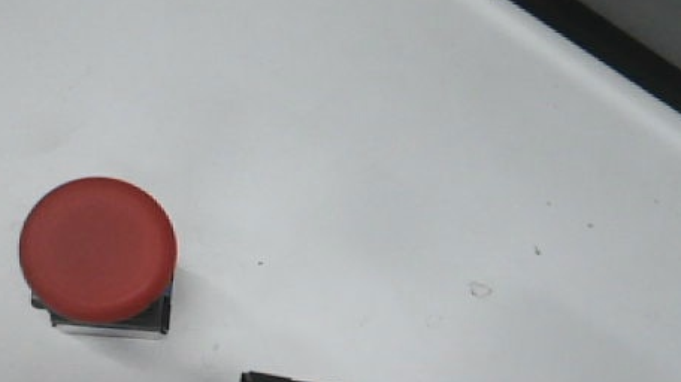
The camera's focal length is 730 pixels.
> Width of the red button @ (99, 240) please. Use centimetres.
3.7 cm
